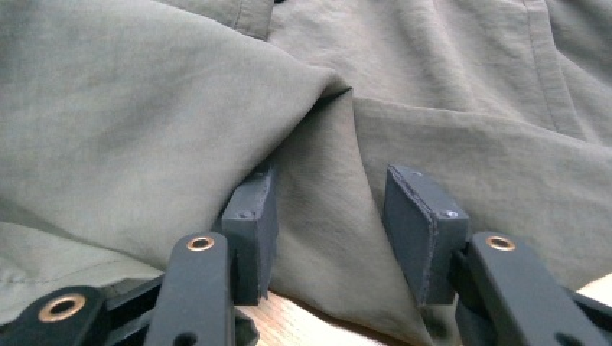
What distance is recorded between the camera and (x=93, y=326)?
0.052 meters

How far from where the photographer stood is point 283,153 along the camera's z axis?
120mm

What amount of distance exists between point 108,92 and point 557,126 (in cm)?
17.8

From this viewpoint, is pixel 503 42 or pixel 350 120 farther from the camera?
pixel 503 42

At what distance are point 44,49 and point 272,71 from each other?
0.233ft

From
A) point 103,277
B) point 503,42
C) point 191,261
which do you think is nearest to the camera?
point 191,261

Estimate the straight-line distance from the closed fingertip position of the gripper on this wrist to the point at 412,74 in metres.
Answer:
0.083

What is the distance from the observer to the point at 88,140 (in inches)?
4.01

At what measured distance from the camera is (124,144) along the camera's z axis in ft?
0.320

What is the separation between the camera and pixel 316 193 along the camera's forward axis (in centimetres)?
10.7

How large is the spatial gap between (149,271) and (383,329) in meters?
0.068

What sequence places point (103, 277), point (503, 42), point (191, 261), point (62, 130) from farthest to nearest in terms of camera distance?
1. point (503, 42)
2. point (62, 130)
3. point (103, 277)
4. point (191, 261)

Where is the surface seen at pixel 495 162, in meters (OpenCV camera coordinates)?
(0.064, -0.003, 0.105)

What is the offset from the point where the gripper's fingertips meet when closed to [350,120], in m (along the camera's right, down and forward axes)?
(0.008, -0.027, 0.010)

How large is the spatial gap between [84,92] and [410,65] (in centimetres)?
13.9

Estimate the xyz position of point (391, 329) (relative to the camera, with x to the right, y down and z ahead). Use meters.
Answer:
(0.023, 0.042, 0.084)

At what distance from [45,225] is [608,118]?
223 millimetres

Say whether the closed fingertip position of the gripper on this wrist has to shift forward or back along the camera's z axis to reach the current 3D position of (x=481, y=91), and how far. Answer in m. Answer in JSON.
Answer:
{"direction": "forward", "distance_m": 0.038}

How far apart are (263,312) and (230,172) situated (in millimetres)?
42

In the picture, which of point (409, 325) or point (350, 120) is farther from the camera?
point (350, 120)

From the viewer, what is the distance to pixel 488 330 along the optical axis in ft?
0.197

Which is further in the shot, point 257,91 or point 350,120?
point 350,120

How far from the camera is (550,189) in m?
0.097

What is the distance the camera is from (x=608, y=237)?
91 millimetres

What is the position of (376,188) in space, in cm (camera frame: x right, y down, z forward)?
(2.6, 0.6, 11.8)

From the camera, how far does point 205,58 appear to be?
97mm

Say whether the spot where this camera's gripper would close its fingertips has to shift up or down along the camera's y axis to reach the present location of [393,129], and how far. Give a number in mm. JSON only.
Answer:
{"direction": "up", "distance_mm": 23}
